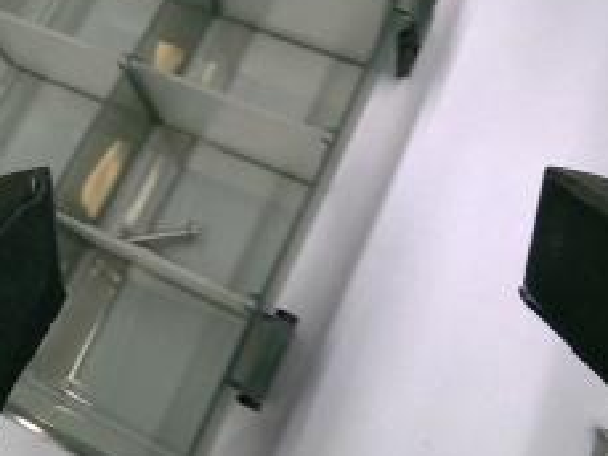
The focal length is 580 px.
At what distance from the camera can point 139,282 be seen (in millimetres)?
185

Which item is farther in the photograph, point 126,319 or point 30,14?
point 30,14

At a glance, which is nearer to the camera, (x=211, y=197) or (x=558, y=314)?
(x=558, y=314)

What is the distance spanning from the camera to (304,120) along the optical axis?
200 millimetres

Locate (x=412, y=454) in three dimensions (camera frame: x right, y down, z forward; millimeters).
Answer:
(31, 65, 173)

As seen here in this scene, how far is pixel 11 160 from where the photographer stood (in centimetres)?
19.5

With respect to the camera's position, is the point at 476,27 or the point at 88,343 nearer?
the point at 88,343

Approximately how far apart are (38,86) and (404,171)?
0.14 m

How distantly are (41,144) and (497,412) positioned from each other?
0.566ft

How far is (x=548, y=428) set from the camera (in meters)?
0.17

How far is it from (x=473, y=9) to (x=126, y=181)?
5.50 inches

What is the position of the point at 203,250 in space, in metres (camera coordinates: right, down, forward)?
(-0.033, 0.007, 0.187)

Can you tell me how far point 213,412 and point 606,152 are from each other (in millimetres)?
152

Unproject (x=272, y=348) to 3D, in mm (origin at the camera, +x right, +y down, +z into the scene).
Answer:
(-9, 31, 150)

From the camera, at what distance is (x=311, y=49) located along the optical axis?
0.21 m

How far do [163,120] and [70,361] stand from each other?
0.278 ft

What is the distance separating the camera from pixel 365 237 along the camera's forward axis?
18.9 cm

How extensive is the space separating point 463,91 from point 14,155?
0.523ft

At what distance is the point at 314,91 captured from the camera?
0.20 m

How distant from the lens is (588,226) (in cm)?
9.1

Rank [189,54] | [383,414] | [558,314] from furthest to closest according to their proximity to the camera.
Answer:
1. [189,54]
2. [383,414]
3. [558,314]

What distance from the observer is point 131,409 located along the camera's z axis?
0.574ft

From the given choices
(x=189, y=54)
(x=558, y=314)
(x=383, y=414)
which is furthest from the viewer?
(x=189, y=54)
